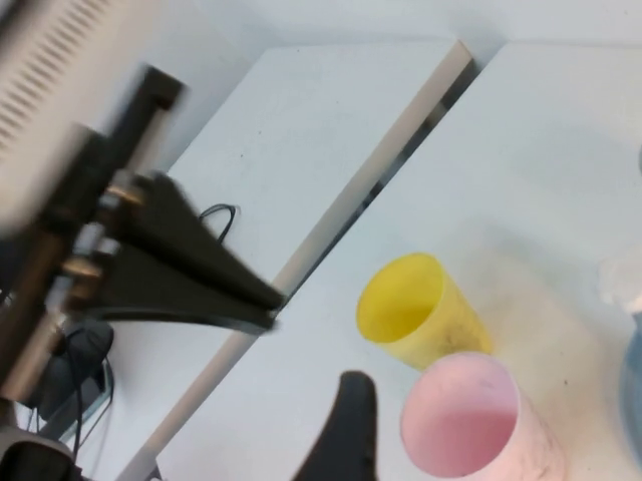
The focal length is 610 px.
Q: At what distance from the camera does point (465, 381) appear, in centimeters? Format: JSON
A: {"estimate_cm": 39}
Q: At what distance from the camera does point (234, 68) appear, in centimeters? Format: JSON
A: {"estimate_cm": 146}
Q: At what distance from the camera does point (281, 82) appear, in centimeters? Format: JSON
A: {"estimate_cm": 116}
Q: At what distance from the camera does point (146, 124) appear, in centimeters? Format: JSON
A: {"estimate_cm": 25}
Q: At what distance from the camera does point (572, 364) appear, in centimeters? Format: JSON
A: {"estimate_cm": 43}
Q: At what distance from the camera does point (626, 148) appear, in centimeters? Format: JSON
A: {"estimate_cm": 52}
